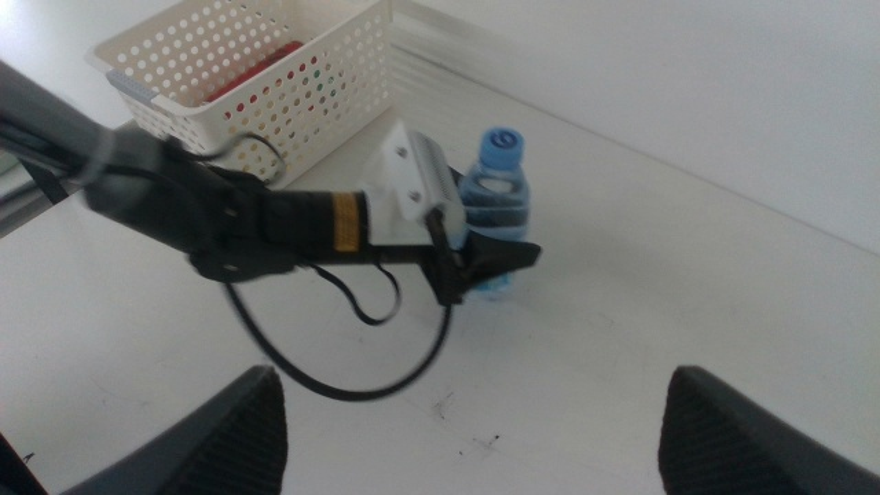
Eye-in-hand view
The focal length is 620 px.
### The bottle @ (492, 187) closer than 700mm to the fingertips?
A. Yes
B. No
A.

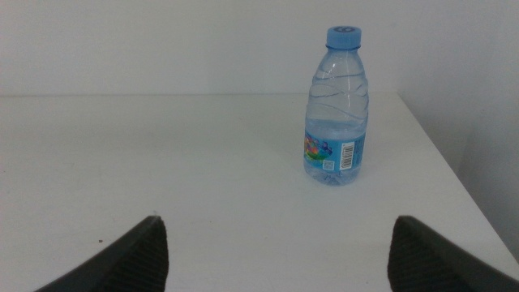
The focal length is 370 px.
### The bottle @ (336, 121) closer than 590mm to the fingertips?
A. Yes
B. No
A.

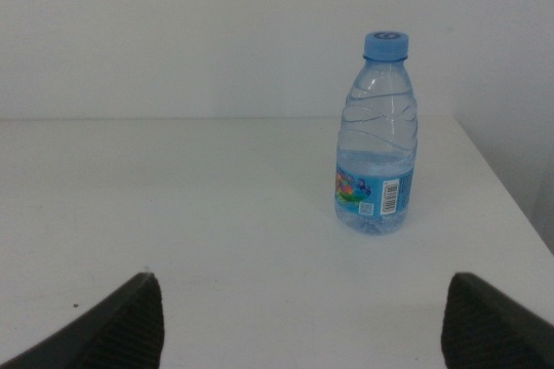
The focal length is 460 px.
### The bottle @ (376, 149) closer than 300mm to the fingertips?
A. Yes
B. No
A.

